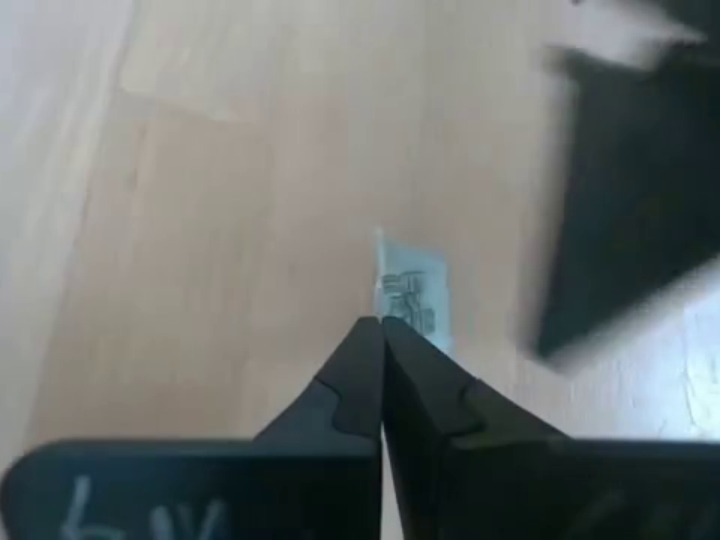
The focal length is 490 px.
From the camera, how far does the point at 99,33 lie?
121mm

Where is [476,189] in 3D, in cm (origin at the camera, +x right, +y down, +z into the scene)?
(4.1, -2.9, 17.8)

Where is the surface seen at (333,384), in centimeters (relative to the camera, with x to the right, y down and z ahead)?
(-0.4, 1.7, 7.3)

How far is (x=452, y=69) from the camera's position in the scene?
0.18m

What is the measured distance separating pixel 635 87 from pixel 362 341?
0.08 metres

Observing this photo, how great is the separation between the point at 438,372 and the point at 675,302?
0.641ft

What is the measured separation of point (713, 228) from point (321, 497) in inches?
3.99

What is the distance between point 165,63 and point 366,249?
7.7 centimetres

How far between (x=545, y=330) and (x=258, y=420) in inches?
3.13

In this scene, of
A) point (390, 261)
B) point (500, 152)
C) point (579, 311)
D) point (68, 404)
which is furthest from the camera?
point (500, 152)

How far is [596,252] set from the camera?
118 millimetres

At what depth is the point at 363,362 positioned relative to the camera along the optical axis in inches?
3.23

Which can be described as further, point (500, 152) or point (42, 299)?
point (500, 152)

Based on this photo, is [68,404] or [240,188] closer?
[68,404]

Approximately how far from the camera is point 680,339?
0.22 metres

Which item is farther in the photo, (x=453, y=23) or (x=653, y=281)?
(x=453, y=23)

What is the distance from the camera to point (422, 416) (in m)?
0.07

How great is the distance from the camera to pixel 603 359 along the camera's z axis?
0.643ft

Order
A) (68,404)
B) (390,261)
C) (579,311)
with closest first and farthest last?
1. (68,404)
2. (579,311)
3. (390,261)

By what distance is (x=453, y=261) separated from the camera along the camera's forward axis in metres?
0.17

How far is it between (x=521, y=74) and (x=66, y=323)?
188 millimetres

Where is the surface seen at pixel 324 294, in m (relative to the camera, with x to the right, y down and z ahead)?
(-0.010, 0.007, 0.140)

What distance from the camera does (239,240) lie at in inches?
5.11
